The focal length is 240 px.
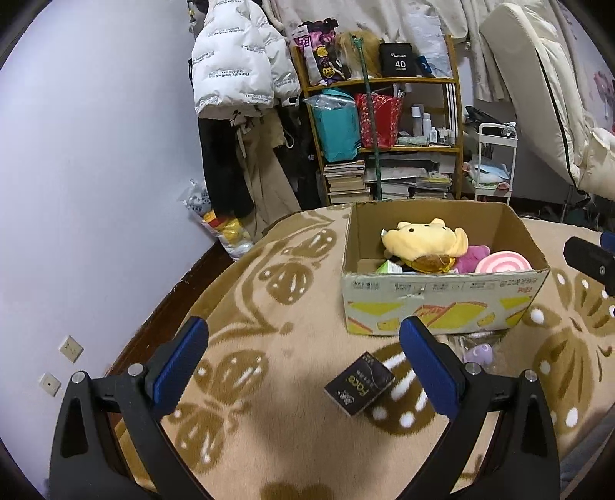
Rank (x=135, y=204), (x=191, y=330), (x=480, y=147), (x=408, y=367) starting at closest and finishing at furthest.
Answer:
(x=191, y=330) < (x=408, y=367) < (x=480, y=147) < (x=135, y=204)

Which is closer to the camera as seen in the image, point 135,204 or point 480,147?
point 480,147

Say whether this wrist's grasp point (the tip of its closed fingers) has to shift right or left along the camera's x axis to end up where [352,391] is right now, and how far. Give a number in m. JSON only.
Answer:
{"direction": "right", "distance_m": 0.050}

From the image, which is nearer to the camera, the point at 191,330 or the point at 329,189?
the point at 191,330

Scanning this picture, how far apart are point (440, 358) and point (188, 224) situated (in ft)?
3.952

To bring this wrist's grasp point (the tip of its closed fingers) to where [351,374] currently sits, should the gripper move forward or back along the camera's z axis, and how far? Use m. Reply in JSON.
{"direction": "forward", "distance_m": 0.094}

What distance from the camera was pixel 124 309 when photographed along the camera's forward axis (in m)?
0.782

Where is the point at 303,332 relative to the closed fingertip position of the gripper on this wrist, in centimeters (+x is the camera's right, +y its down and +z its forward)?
(-0.1, 7.4, 17.6)

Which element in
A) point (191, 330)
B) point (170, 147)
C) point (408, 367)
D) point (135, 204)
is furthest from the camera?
point (170, 147)

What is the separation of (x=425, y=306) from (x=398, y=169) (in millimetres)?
979

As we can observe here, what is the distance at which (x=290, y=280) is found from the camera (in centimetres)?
40.5

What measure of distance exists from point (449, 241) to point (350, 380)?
19.9 cm

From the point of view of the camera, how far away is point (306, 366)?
0.264m

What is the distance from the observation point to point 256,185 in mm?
1069

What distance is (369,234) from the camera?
1.137 ft

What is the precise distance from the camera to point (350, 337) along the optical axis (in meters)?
0.282

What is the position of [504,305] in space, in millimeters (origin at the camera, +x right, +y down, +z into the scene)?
(228, 62, 192)

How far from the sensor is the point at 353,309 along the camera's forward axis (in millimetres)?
247

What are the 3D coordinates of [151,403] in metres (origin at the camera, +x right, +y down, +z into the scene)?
(-0.049, 0.049, 0.053)

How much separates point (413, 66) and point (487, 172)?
0.547 meters

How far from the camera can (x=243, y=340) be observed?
0.325 m

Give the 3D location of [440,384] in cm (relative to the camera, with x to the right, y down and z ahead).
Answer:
(4.9, 4.8, 6.4)

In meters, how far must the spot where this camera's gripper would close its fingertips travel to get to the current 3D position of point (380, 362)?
0.152

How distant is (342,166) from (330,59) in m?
0.511

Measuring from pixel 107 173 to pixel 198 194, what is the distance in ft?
1.494

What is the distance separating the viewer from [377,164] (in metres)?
0.907
